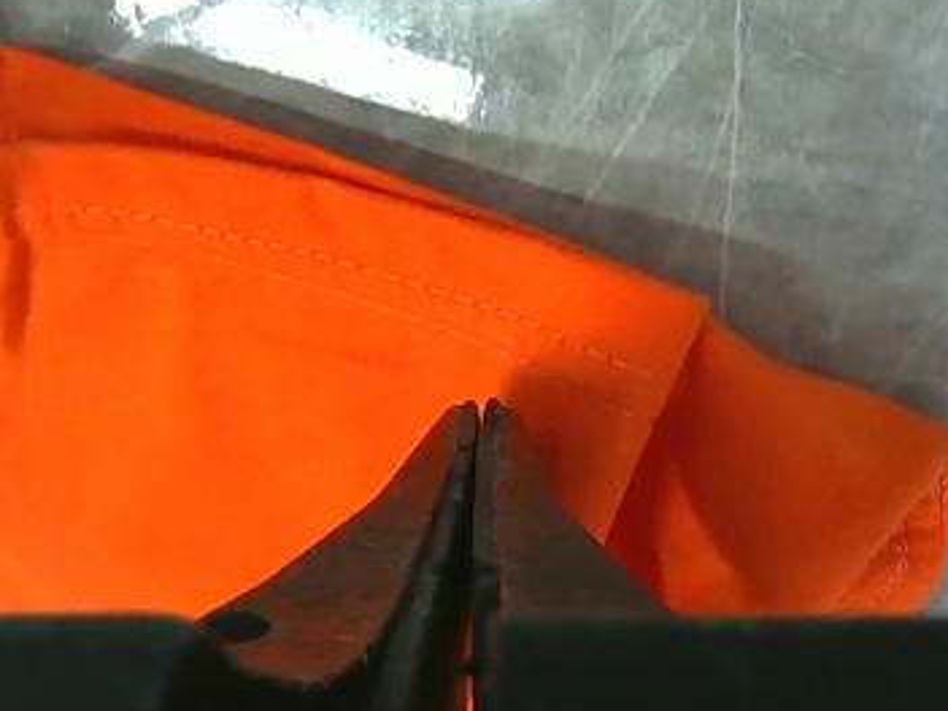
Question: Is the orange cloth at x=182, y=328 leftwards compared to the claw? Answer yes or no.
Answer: Yes.

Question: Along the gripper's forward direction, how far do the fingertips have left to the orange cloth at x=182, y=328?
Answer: 33 mm.

